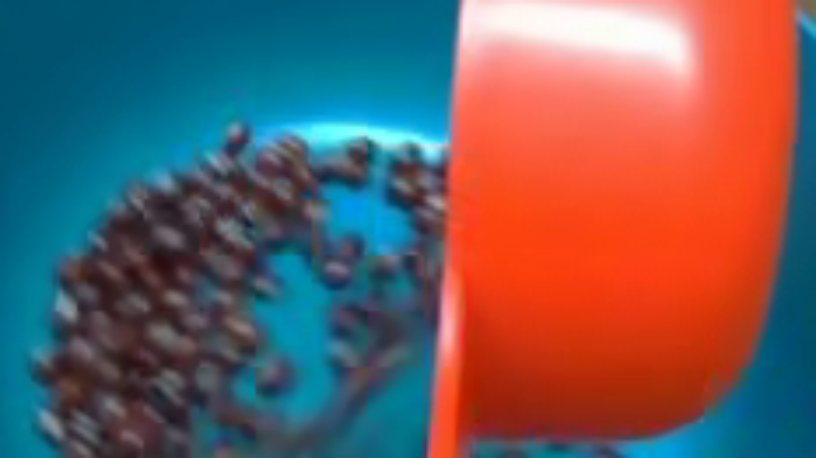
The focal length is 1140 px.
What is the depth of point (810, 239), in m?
0.20
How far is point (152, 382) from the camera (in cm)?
21.0
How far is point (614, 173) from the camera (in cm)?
9.3
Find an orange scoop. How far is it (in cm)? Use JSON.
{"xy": [625, 117], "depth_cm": 9.3}
